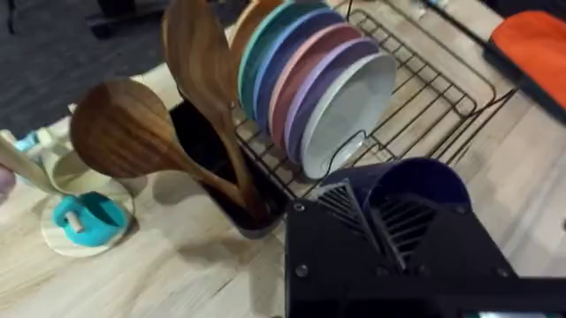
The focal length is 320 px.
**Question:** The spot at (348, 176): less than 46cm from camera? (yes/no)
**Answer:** yes

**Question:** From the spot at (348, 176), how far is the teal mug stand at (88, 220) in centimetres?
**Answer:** 25.8cm

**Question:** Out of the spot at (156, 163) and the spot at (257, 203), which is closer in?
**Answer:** the spot at (156, 163)

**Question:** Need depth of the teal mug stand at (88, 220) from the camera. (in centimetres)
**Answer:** 31.1cm

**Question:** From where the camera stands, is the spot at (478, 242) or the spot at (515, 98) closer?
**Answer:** the spot at (478, 242)

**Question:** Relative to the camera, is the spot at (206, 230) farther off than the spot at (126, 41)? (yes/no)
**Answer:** no

